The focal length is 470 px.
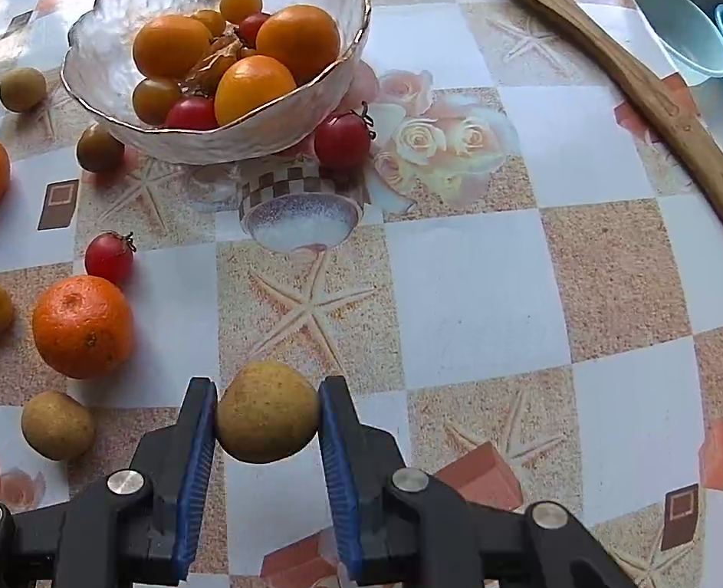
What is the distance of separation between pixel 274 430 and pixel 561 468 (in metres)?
0.114

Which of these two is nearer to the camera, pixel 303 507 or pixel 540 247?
pixel 303 507

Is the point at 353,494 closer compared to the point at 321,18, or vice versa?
the point at 353,494

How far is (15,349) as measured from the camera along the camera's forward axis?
16.1 cm

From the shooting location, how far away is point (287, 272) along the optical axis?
0.174m

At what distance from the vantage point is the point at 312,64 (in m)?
0.173

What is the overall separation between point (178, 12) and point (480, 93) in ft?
0.505

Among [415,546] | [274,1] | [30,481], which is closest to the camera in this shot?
[415,546]

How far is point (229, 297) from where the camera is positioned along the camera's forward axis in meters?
0.171

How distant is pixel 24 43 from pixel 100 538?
305 millimetres

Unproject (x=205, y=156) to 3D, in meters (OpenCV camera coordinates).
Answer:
(-0.055, -0.050, 0.157)

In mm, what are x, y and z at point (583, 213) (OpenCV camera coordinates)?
(96, -32, 183)

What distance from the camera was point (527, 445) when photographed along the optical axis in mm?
158

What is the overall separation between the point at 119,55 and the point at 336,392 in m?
0.182

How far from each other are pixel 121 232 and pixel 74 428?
0.277 ft

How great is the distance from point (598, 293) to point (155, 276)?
17.7 centimetres

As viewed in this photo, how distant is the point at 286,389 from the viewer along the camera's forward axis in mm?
105

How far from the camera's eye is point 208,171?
186mm

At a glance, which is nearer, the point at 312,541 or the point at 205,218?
the point at 312,541

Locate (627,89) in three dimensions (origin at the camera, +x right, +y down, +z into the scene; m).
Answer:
(0.138, -0.097, 0.193)

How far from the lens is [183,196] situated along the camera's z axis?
0.597 ft

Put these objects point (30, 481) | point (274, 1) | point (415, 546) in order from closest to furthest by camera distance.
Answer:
point (415, 546) < point (30, 481) < point (274, 1)

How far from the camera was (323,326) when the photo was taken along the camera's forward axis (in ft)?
0.553
